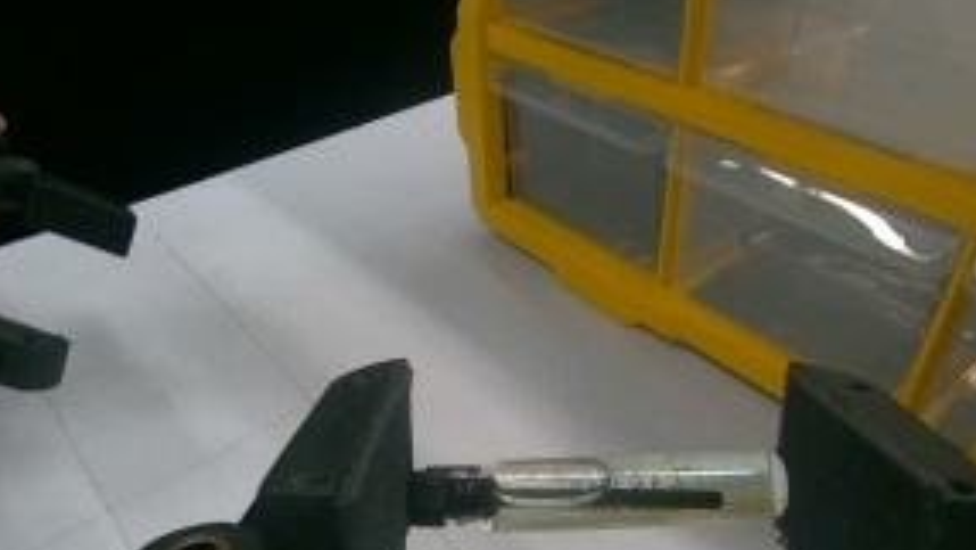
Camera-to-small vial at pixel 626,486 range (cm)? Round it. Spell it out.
eight centimetres
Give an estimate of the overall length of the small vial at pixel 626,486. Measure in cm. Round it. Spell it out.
four centimetres
